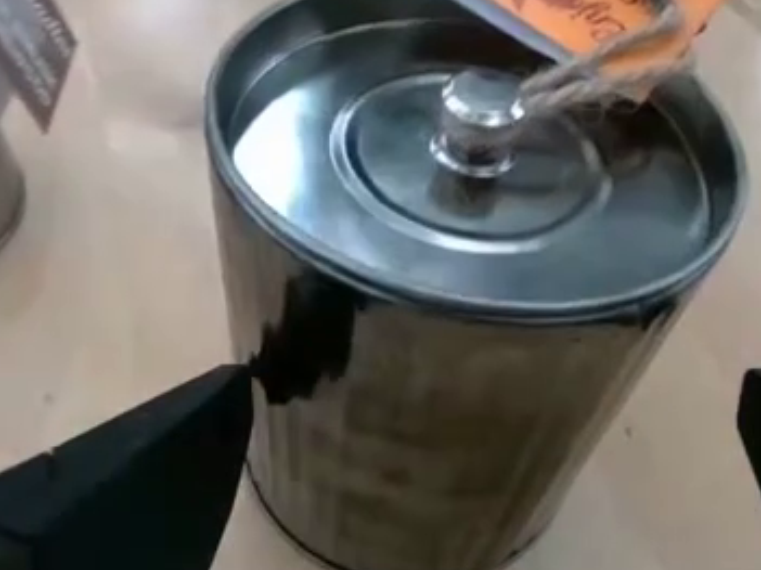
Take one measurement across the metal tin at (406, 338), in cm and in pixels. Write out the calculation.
True size ≈ 10.1 cm
Endpoints: (326, 563), (512, 42)
Apparent size = √((512 − 326)² + (563 − 42)²) = 553 px
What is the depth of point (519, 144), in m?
0.10
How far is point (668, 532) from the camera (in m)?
0.16
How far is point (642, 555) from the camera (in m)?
0.15
